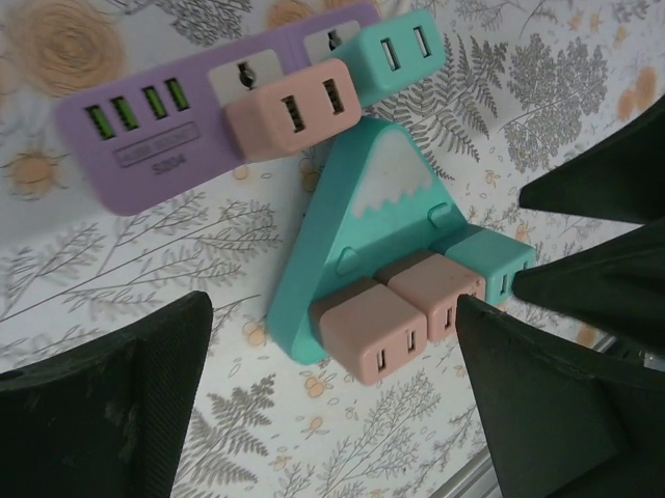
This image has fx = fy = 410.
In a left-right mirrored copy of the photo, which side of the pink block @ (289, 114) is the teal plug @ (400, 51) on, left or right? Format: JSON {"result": "left"}
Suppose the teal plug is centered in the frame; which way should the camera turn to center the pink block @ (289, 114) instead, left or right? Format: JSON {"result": "left"}
